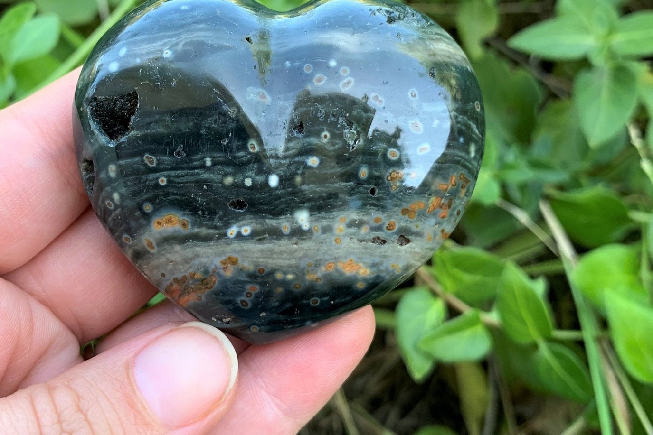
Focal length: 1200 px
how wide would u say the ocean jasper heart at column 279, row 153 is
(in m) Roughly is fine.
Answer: The real width of the ocean jasper heart at column 279, row 153 is roughly 0.06 m.
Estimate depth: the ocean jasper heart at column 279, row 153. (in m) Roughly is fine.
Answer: From the viewpoint of this photo, the ocean jasper heart at column 279, row 153 is 0.18 m away.
